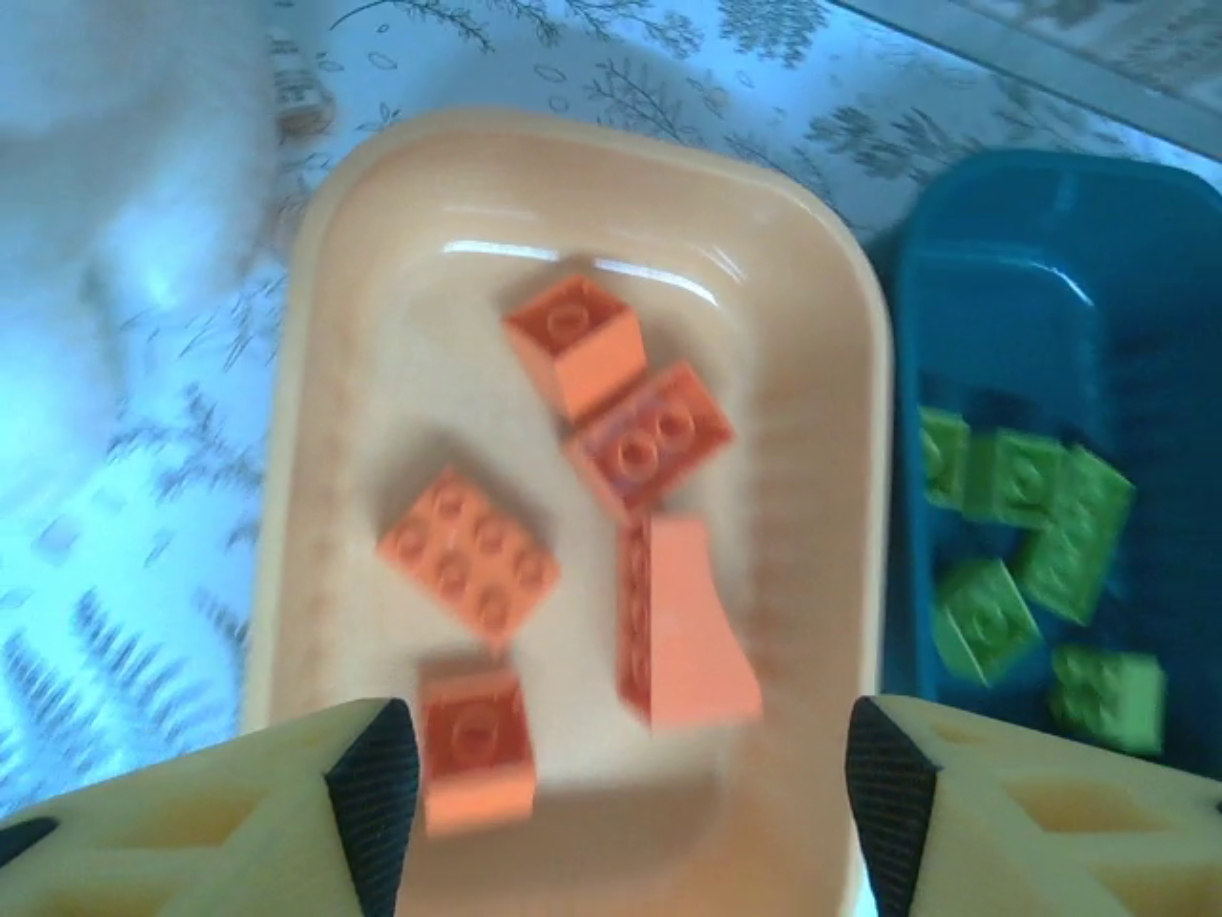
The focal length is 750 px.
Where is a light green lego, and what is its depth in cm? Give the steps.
Pixel: (986, 629)
Opposite edges: (952, 574), (1005, 671)
Span in pixels = sqrt((1005 - 952)^2 + (671 - 574)^2) = 111 px
Physical span ≈ 4.0 cm
Depth = focal length * physical span / span in pixels = 750 * 4.0 / 111 = 27.0 cm
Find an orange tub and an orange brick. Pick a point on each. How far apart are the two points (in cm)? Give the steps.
Orange tub: at (461, 211), depth ≈ 22.1 cm
Orange brick: at (455, 543), depth ≈ 22.1 cm
Offset across the image ≈ 9.9 cm
Depth offset = 22.1 - 22.1 = 0.0 cm
Distance = sqrt(offset across the image^2 + depth offset^2) = sqrt(9.9^2 + 0.0^2) = 9.9 cm
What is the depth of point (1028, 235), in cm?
29.4
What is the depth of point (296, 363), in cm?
16.9
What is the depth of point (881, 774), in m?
0.083
